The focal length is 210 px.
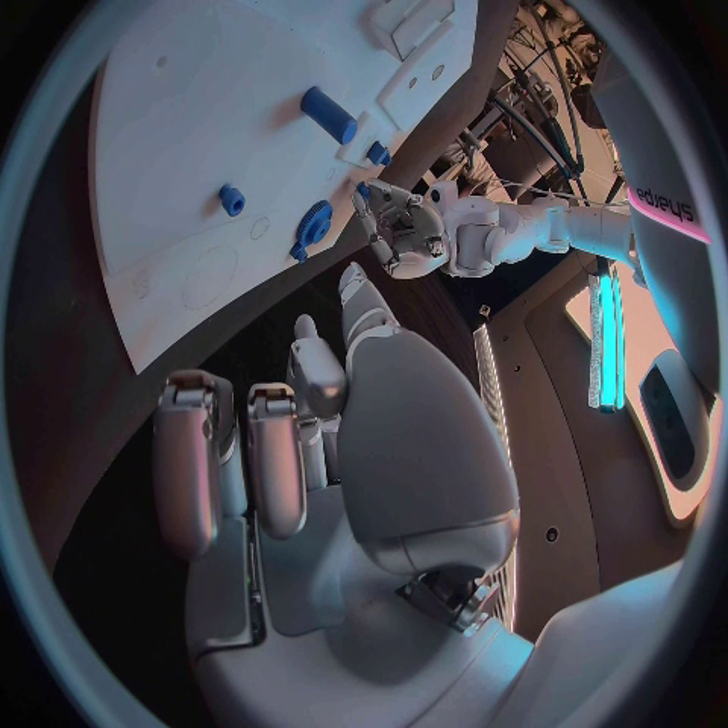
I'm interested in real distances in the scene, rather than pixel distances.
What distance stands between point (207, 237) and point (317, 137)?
11.4 centimetres

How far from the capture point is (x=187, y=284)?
13.4cm

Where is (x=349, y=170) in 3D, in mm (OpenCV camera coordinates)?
(-14, -207, 232)

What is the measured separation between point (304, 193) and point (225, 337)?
21.7 cm

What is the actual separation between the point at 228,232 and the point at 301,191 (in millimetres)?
90

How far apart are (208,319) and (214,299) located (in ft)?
0.153

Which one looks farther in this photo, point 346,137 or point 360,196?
point 360,196

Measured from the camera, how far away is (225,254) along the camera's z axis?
15.6cm

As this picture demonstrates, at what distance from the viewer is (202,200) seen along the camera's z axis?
0.091 meters

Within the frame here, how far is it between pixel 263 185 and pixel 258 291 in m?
0.186

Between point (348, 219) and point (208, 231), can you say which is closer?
point (208, 231)

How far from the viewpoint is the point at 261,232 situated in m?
0.185

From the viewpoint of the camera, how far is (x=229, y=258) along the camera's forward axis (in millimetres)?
168

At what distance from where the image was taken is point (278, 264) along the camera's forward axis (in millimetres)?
279

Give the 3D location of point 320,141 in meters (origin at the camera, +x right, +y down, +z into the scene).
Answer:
(-0.035, -0.161, 0.144)

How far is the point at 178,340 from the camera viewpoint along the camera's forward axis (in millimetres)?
184

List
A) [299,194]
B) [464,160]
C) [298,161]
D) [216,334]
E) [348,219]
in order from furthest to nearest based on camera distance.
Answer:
[464,160], [348,219], [216,334], [299,194], [298,161]

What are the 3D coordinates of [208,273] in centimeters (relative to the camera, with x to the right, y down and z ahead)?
(-14.0, -6.5, 15.3)

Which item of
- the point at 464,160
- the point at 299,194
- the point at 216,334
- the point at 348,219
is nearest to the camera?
the point at 299,194

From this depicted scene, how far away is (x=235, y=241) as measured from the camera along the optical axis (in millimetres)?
158

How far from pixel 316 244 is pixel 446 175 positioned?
164.0cm

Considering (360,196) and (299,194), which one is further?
(360,196)

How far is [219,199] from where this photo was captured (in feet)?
0.338
